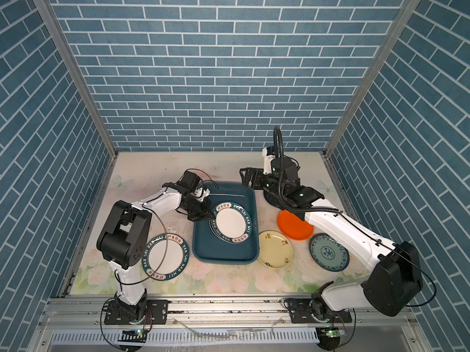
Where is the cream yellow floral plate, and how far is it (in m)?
(276, 250), 0.890 m
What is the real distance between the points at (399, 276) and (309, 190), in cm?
25.3
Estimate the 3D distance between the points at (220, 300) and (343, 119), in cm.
98.5
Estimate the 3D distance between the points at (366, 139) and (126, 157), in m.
1.18
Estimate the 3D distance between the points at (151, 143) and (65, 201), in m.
0.53
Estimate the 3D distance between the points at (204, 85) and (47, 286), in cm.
96.1
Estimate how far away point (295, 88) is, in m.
0.99
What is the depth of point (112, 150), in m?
1.25
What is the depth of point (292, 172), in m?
0.61
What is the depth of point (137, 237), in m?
0.49
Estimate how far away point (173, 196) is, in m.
0.66
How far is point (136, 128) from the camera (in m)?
1.17
